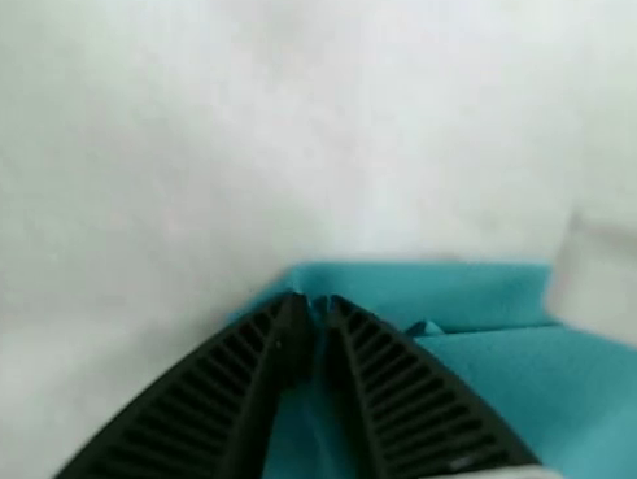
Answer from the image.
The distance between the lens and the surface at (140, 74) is 12.1 cm.
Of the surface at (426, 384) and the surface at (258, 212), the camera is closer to the surface at (426, 384).
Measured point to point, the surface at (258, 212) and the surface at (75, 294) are 4.3 cm apart.
